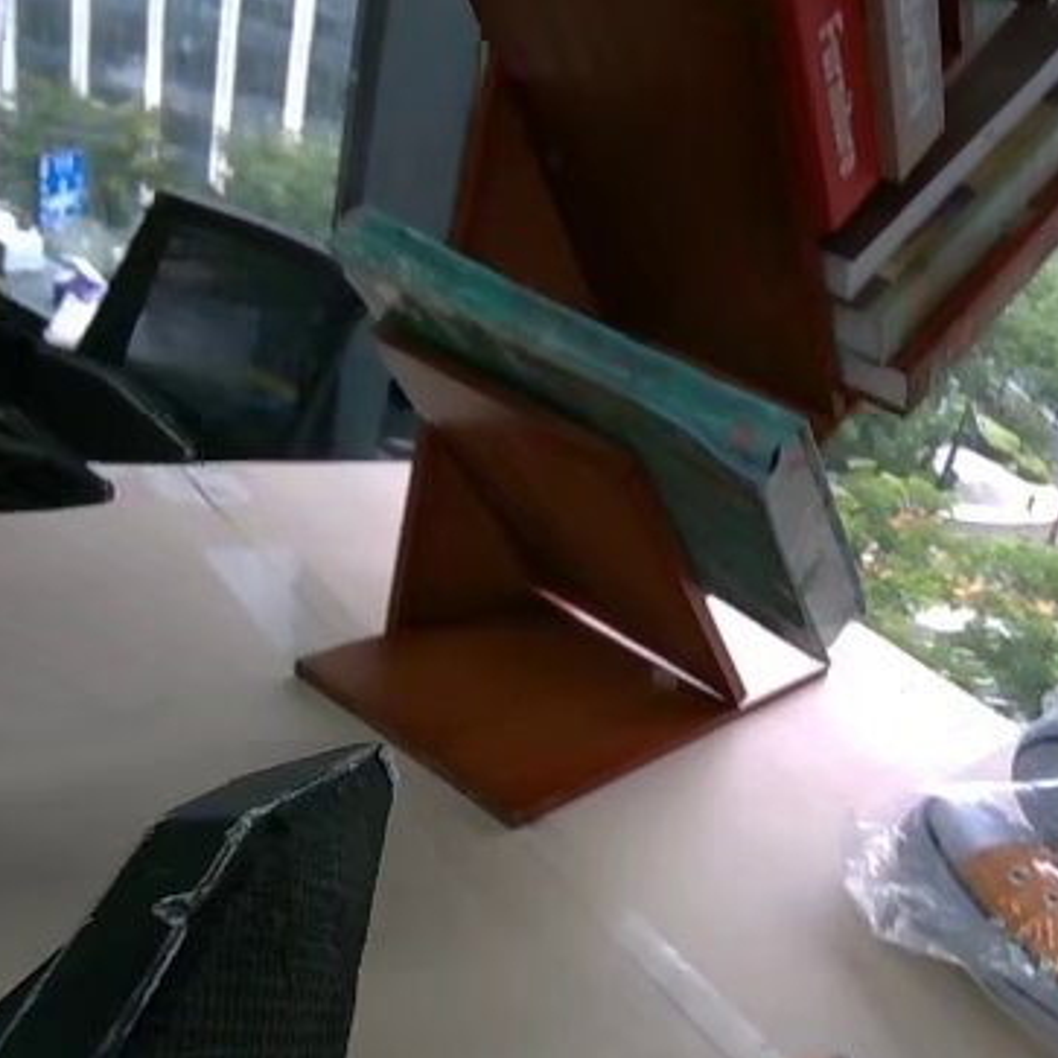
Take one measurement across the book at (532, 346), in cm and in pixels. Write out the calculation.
Physical size ≈ 25.3 cm
Edge pixels: (351, 218), (858, 577)
Size in pixels = √((858 − 351)² + (577 − 218)²) = 621 px
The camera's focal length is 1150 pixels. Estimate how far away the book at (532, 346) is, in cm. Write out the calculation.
Depth = focal length × physical size ÷ size in pixels = 1150 × 25.3 ÷ 621 = 46.9 cm
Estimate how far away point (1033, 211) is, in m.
0.516
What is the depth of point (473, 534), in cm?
62.0
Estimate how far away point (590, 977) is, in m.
0.427
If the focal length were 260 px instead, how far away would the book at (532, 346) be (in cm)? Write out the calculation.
Depth = focal length × physical size ÷ size in pixels = 260 × 25.3 ÷ 621 = 10.6 cm
